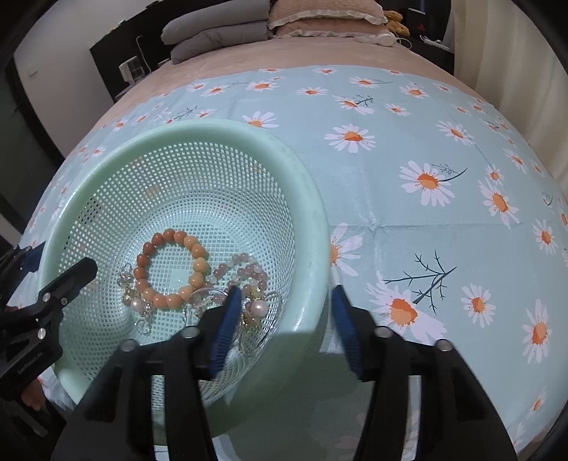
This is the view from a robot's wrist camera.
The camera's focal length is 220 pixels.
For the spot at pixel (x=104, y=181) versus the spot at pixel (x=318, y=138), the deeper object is the spot at pixel (x=318, y=138).
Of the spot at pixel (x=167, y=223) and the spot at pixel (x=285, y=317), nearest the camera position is the spot at pixel (x=285, y=317).
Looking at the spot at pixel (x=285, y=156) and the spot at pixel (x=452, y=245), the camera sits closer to the spot at pixel (x=285, y=156).
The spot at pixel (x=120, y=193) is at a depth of 6 inches.
